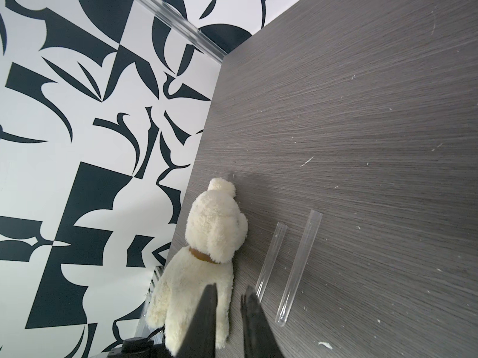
Determine how far the end effector tips are from the plush dog at (208,248). Answer in mm. Reply in plain English.
The fingertips are 213 millimeters from the plush dog at (208,248).
